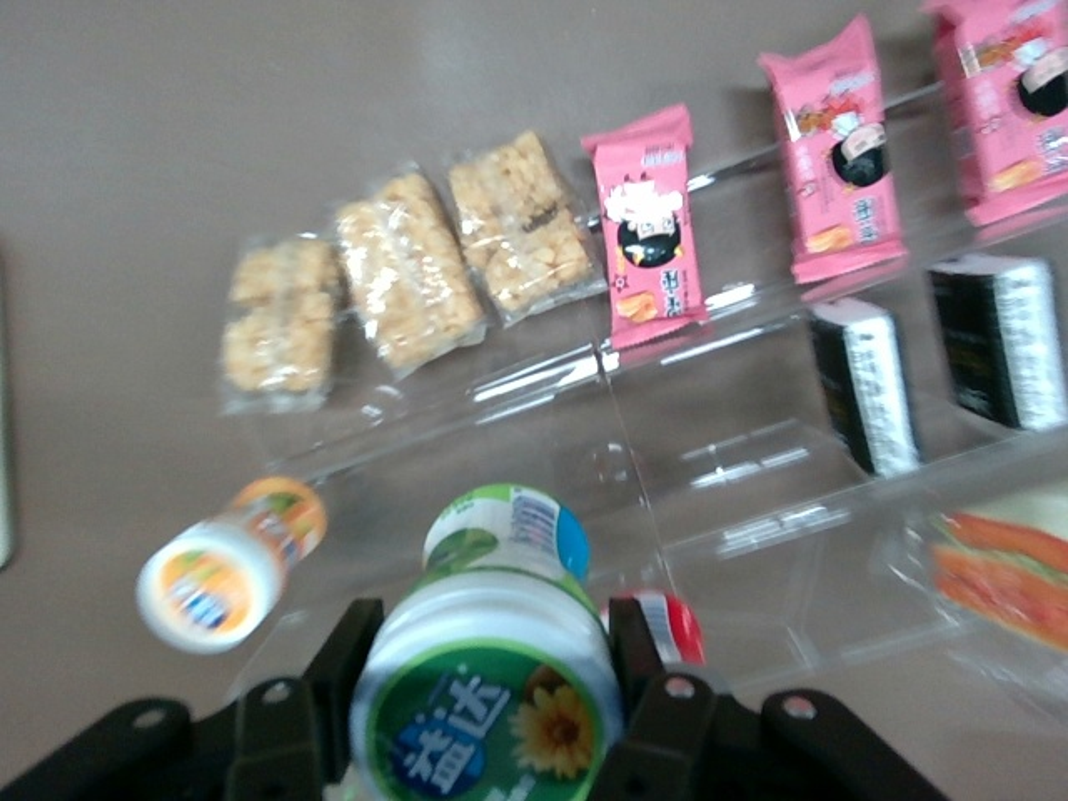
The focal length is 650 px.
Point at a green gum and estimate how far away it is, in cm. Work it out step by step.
Pixel: (488, 691)
Endpoints: (374, 642), (606, 642)
Span in pixels = 606 - 374 = 232 px
Actual span ~ 4.5 cm
Distance = focal length * actual span / span in pixels = 650 * 4.5 / 232 = 12.6 cm
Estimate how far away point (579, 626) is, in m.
0.126
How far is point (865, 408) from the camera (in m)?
0.284
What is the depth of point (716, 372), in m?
0.424
